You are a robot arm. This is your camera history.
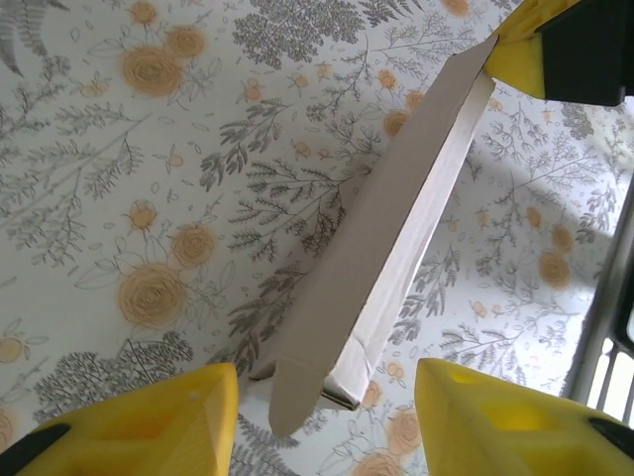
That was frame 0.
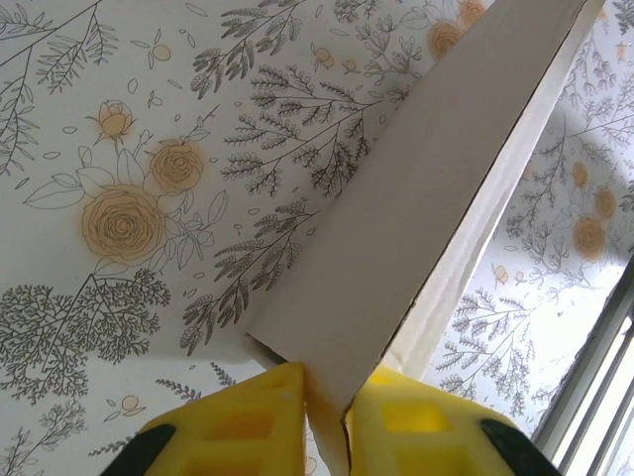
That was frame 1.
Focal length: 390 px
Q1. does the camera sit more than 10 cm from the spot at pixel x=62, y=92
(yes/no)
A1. yes

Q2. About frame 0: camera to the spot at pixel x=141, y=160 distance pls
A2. approx. 27.0 cm

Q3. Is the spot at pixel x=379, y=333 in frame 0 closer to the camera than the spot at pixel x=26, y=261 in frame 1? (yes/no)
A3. yes

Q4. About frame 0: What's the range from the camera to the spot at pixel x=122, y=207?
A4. approx. 25.6 cm

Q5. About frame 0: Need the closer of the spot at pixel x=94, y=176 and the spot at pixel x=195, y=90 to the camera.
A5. the spot at pixel x=94, y=176

